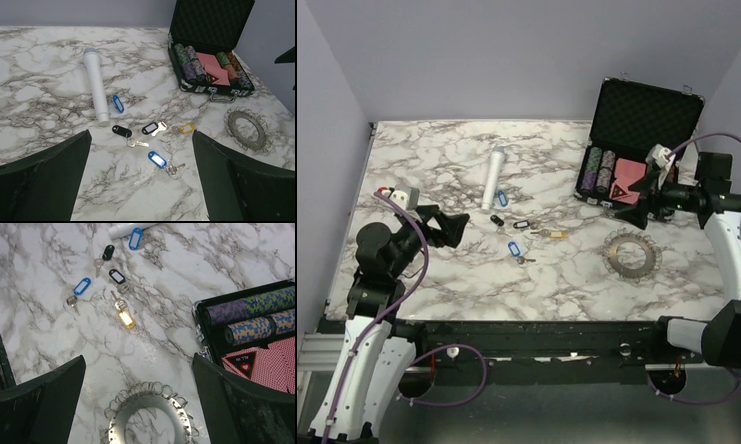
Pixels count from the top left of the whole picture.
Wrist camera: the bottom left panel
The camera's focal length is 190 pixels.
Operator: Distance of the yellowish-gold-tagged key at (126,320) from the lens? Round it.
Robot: 15 inches.
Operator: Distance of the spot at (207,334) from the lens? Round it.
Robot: 13 inches.
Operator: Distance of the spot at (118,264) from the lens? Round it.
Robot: 17 inches.
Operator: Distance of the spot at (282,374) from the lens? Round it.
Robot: 12 inches.
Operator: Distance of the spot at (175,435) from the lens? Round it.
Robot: 12 inches.
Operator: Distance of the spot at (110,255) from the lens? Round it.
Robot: 18 inches.
